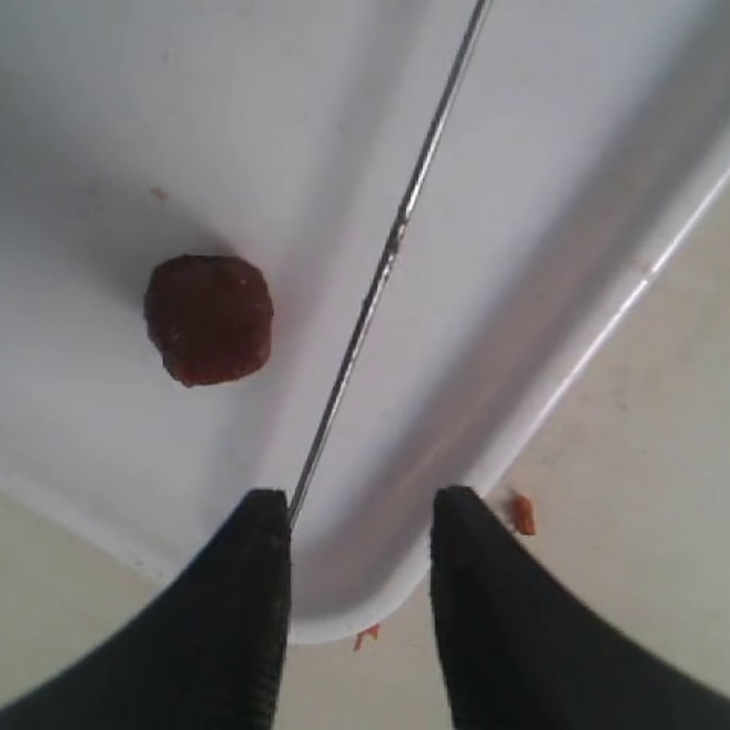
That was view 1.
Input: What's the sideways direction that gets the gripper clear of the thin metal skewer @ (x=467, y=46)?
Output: Left
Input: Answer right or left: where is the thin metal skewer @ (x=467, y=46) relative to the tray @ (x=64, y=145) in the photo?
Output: Right
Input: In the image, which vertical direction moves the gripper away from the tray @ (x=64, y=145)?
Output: Down
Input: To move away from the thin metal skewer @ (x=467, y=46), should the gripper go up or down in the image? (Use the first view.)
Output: Down
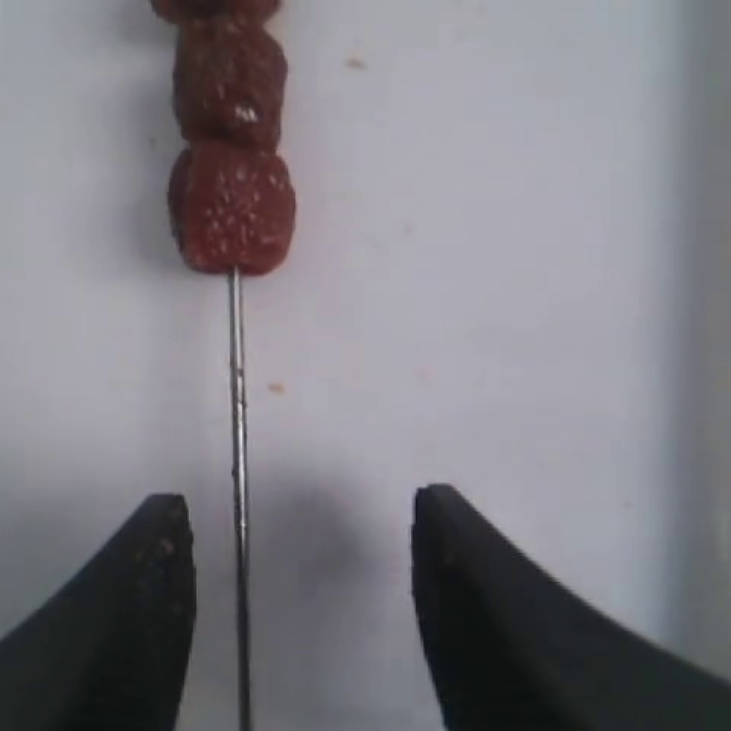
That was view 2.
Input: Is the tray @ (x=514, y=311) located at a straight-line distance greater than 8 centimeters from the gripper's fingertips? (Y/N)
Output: N
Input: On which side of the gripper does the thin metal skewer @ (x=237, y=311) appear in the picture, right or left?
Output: Left
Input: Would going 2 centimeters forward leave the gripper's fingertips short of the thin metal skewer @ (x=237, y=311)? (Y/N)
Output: Y
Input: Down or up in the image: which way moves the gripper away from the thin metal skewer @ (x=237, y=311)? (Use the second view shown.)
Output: Down
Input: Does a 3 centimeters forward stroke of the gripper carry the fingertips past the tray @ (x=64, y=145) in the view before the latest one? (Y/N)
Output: N
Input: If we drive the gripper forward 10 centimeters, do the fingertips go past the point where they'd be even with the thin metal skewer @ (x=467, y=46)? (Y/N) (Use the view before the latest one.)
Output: Y
